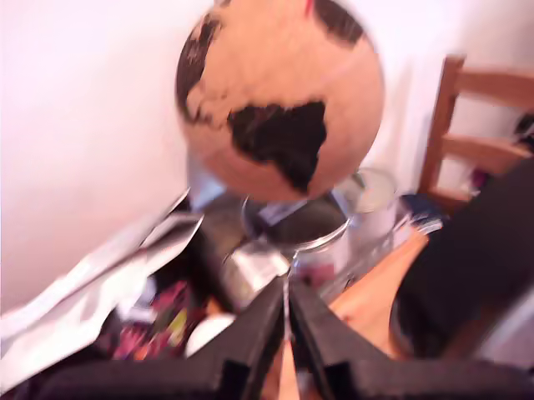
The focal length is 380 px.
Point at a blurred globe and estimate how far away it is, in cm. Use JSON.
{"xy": [280, 97], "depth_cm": 34.6}
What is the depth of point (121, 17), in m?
0.45
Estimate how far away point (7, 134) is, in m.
0.45
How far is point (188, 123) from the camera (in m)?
0.40
